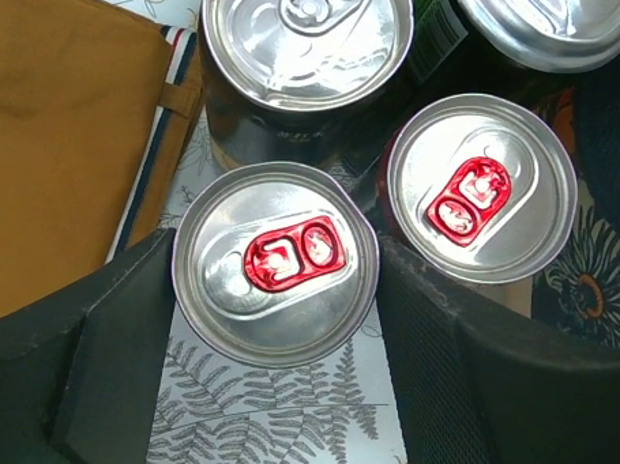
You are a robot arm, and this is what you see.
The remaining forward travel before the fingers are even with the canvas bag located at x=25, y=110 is 9.7 cm.
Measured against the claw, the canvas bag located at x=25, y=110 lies left.
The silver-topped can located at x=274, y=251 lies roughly 2.5 cm from the fingertips.
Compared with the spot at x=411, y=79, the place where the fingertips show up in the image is lower.
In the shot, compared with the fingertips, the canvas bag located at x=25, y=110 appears higher.
